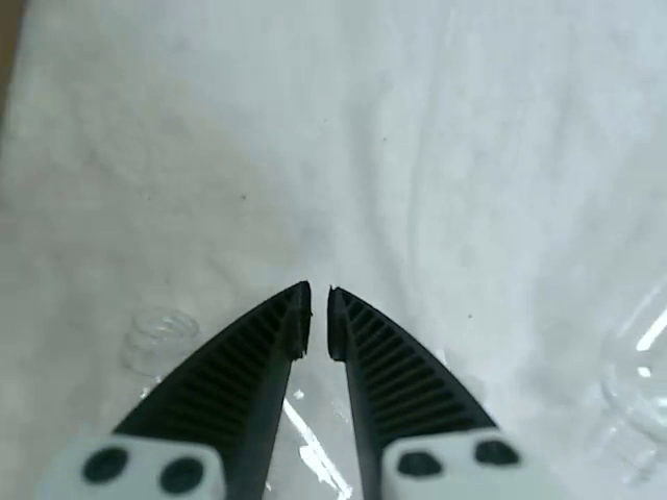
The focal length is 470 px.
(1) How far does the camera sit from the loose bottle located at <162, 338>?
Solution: Approx. 155 mm
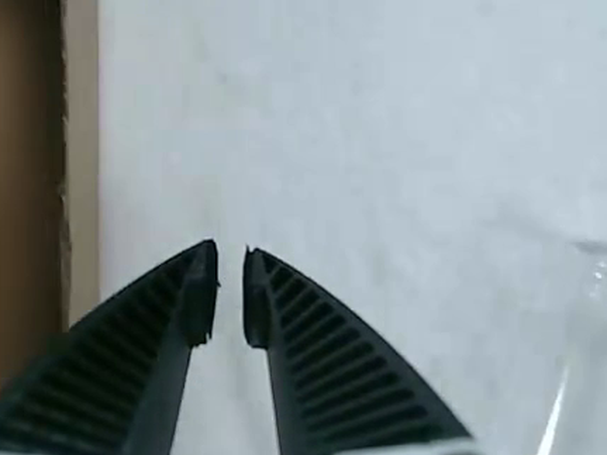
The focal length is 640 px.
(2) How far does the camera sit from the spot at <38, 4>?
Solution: Approx. 210 mm
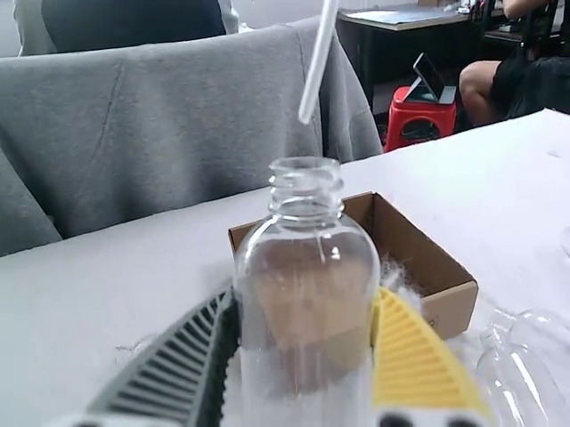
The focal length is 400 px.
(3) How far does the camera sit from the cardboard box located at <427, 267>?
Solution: Approx. 317 mm
